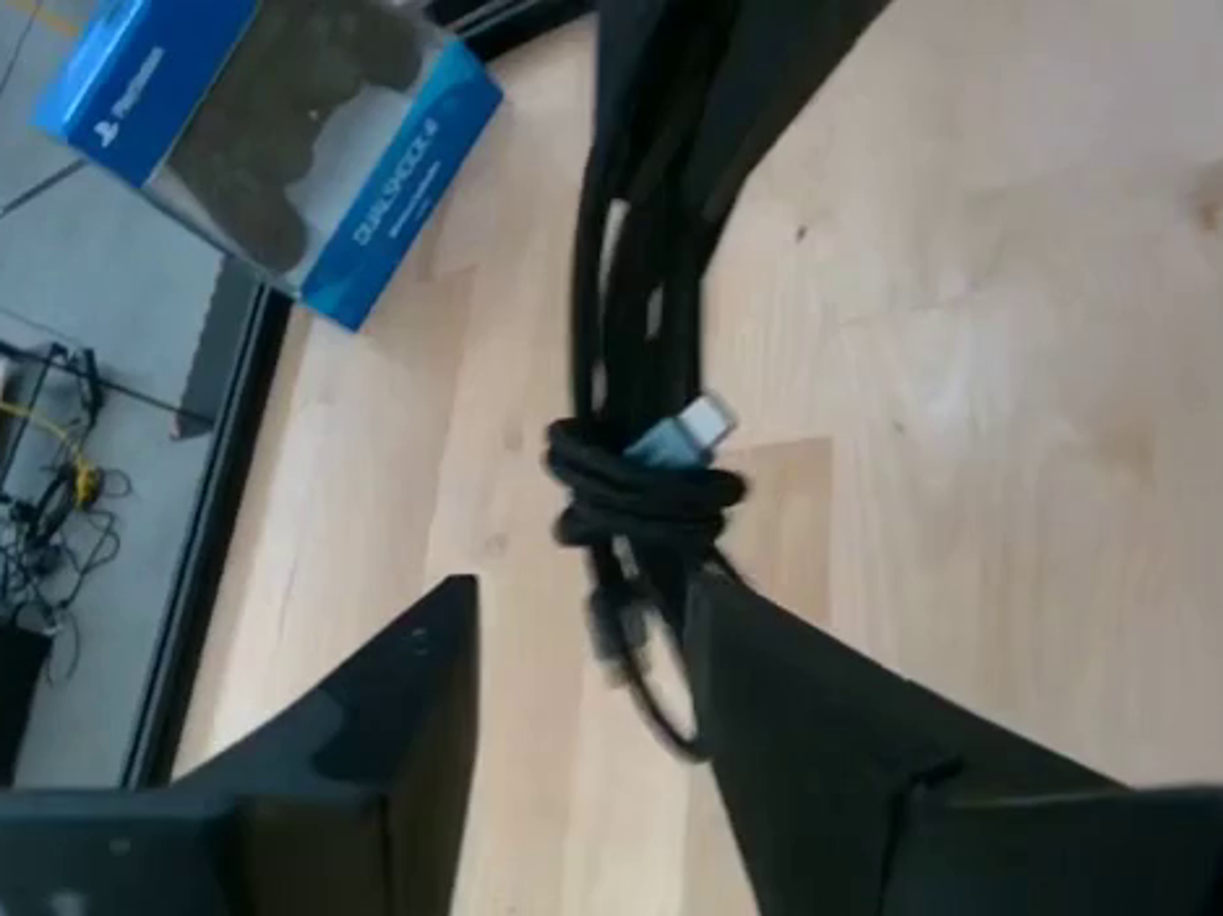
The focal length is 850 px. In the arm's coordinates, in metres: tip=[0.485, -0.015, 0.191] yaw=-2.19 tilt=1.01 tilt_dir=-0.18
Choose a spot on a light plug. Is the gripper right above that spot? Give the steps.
Light plug: at (692, 426)
Spot straight below the gripper: (913, 811)
Error right in the image ≈ 0.009 m, ignoring height (the point only appears left of the landing spot because of the viewpoint)
Error up in the image ≈ 0.039 m
Image right, in the arm's axes = (cos(yaw), sin(yaw)) = (cos(-2.19), sin(-2.19)) = (-0.580, -0.814)
Image up, in the arm's axes = (-sin(yaw), cos(yaw)) = (0.814, -0.580)
Move = error right · image right + error up · image up = 0.009 · (-0.580, -0.814) + 0.039 · (0.814, -0.580) = (0.027, -0.030) m
Target = tip + move = (0.485, -0.015) + (0.027, -0.030) = (0.512, -0.045) m
Distance to move = √(0.027² + (-0.030)²) = 0.040 m
Lined up (within 0.02 m)? 0.040 ≥ 0.02, so no
